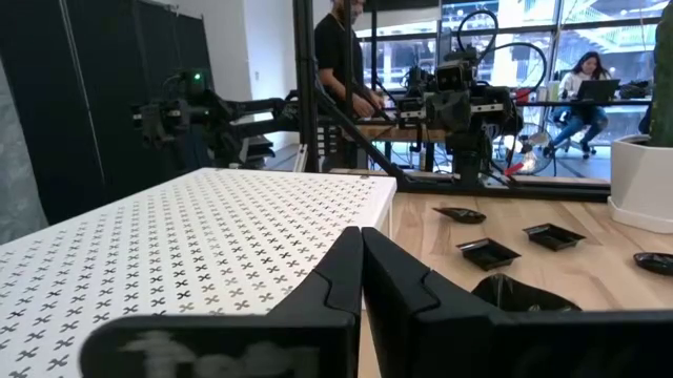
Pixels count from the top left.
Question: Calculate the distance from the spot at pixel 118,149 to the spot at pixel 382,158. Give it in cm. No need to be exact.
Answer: 264 cm

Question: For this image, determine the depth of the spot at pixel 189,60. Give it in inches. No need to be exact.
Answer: 134 in

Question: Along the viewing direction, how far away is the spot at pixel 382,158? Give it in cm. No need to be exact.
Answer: 78 cm

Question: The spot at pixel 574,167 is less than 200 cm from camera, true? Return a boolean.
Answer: false

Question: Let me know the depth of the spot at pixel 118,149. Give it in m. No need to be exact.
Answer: 2.67 m

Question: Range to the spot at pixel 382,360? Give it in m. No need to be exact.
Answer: 0.08 m

